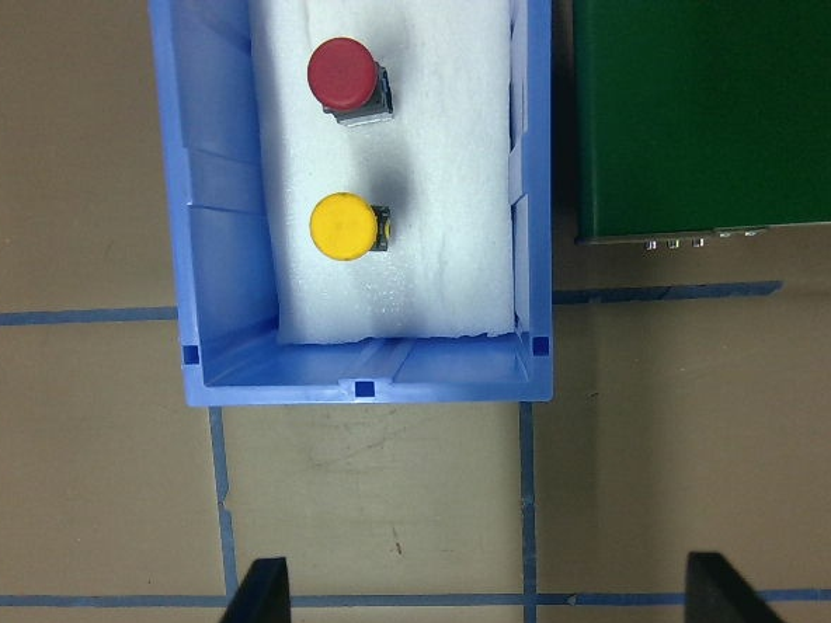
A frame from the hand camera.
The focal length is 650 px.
<question>Trimming the image from the bottom edge upward, which of the red button @ (341,73) or the yellow button @ (341,220) stays visible longer?</question>
<answer>The red button.</answer>
<question>In the camera's view, which way, right or left, should the red button @ (341,73) be pushed to move it away from the gripper?</question>
<answer>Left.</answer>
